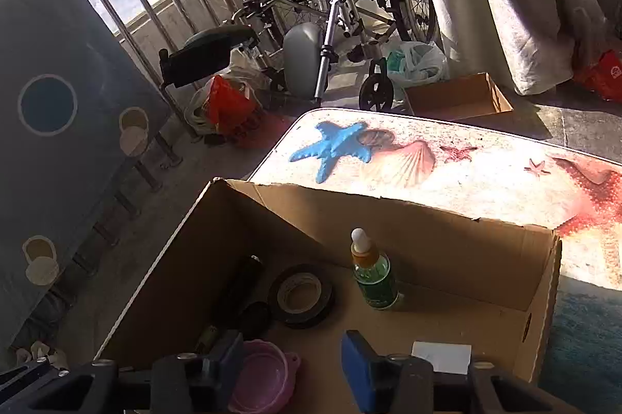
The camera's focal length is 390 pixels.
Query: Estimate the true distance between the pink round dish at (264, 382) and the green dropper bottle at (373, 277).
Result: 5.6 in
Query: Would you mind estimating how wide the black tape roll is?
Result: 2.7 in
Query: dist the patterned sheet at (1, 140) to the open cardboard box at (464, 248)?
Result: 52.6 in
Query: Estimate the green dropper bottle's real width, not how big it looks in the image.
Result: 1.3 in
